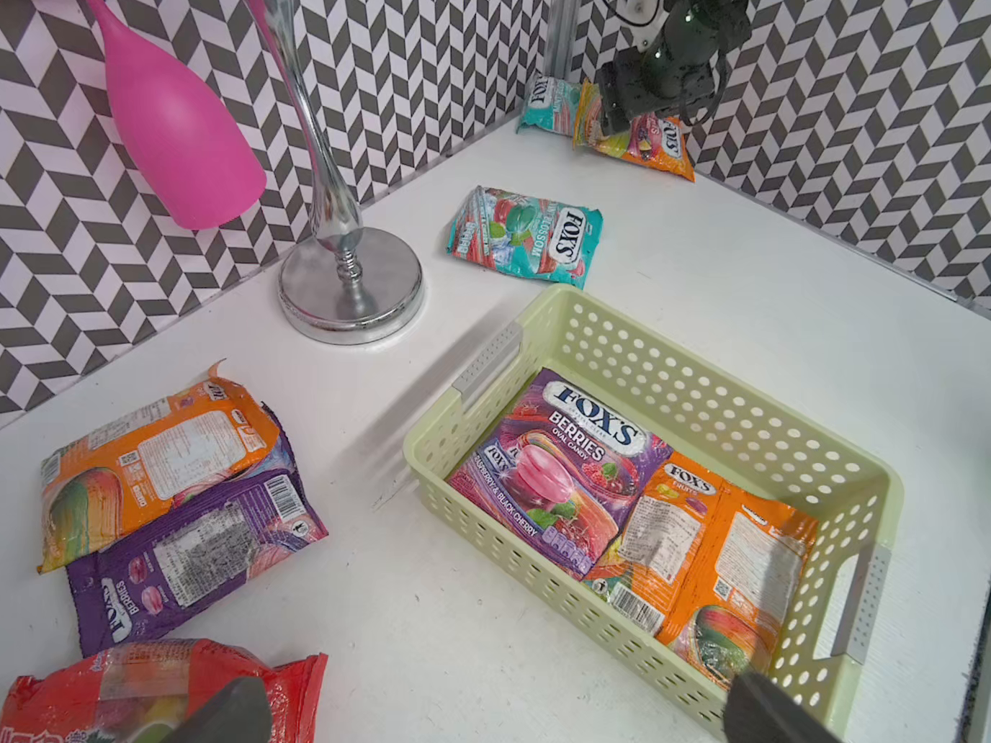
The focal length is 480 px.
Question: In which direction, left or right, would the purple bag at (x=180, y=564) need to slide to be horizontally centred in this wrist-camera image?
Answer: right

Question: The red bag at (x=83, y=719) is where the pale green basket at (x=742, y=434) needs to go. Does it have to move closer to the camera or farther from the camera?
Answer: closer

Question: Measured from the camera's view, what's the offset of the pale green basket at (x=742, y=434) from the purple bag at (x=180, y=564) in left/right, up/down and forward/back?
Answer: right by 42.1 cm; up by 8.5 cm; forward by 4.6 cm

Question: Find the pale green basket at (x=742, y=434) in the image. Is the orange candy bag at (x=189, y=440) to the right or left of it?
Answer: left

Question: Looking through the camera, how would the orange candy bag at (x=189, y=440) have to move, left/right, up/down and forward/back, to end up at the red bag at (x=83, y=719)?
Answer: left by 0.0 cm; down by 13.6 cm; back by 10.1 cm

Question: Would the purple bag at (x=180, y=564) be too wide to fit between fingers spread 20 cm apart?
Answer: no

